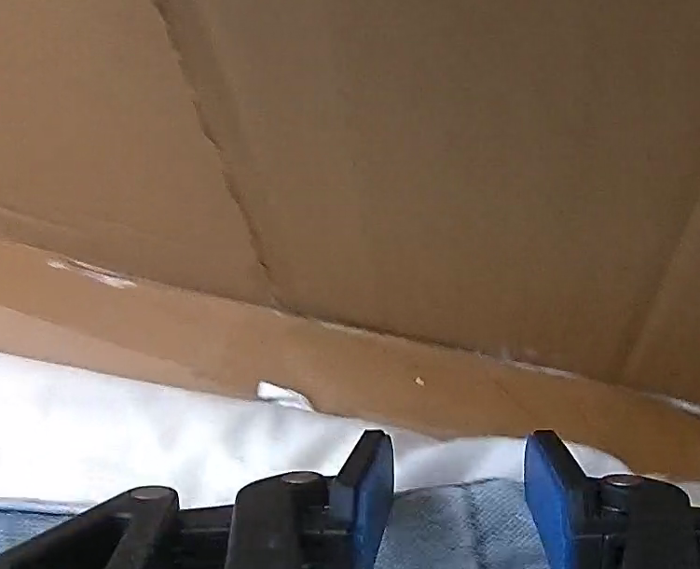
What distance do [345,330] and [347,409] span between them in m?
0.029

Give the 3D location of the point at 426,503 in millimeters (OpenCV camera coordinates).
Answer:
(16, 49, 151)

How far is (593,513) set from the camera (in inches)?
3.61

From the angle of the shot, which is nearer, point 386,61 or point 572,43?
point 572,43

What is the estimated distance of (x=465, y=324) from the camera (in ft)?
0.655

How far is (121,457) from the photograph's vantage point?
19.0 cm

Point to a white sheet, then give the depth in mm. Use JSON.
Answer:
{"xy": [41, 428], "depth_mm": 200}

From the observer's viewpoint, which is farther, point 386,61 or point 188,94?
point 188,94

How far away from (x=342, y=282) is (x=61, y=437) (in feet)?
0.326

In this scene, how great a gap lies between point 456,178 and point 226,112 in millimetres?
61

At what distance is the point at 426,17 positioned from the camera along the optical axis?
0.122 meters

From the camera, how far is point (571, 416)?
19.4 centimetres

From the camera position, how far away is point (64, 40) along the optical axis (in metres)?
0.173

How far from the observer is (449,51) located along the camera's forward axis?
0.415ft

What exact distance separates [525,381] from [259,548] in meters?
0.140

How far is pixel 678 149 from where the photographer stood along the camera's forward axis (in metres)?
0.121

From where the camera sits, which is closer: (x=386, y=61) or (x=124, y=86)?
(x=386, y=61)

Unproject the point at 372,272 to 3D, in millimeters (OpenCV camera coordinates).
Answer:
(6, -3, 196)
